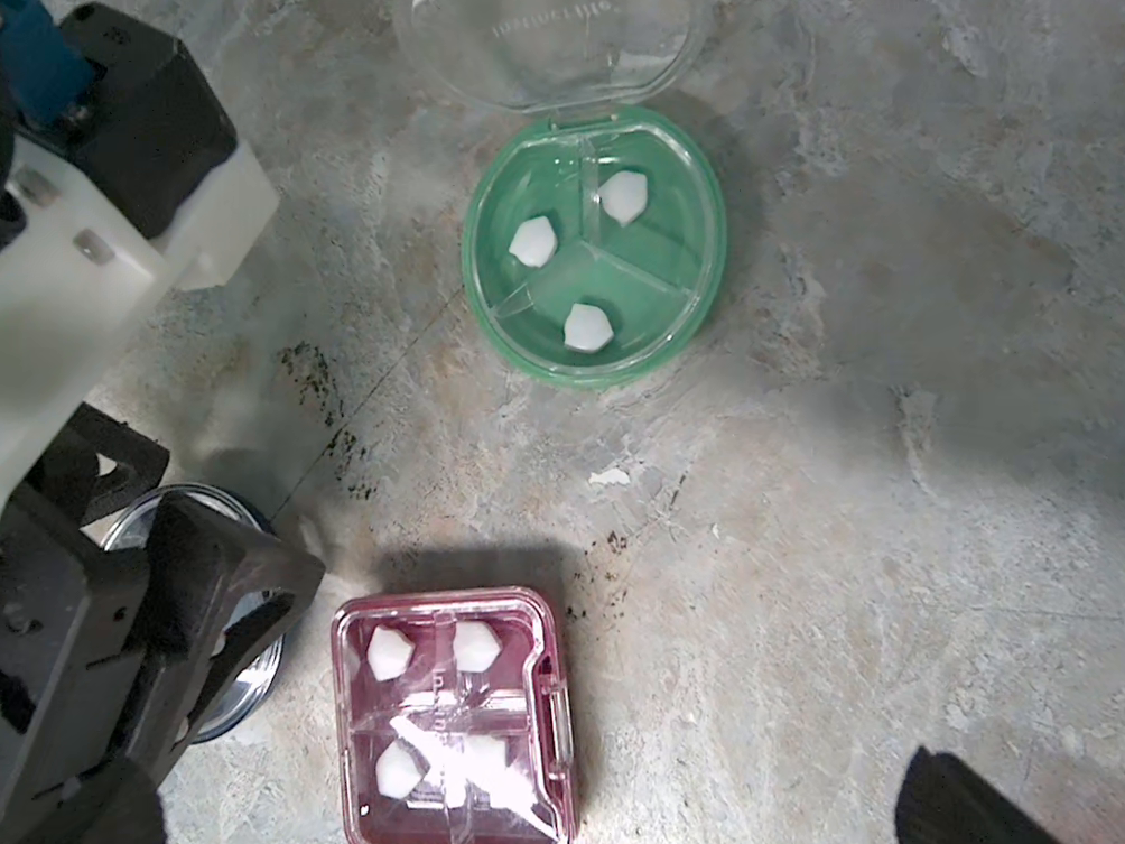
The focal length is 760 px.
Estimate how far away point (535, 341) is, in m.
0.215
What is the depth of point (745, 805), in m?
0.197
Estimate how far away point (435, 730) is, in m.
0.209
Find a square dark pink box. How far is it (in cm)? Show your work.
Position in the image: (452, 677)
Opposite edges: (339, 741), (571, 728)
Size in the image = √((571 − 339)² + (741 − 728)²) = 232 px
Real size ≈ 6.7 cm
Depth = focal length × real size ÷ size in the image = 760 × 6.7 ÷ 232 = 21.9 cm
